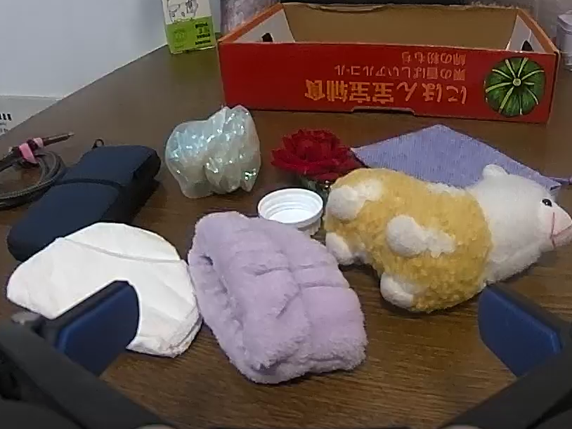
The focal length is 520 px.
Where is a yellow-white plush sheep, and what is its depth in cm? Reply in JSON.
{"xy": [436, 241], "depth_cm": 23.0}
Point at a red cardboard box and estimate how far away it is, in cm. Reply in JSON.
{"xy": [428, 60], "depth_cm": 46.3}
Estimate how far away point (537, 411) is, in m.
0.06
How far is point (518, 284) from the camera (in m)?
0.27
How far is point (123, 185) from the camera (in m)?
0.35
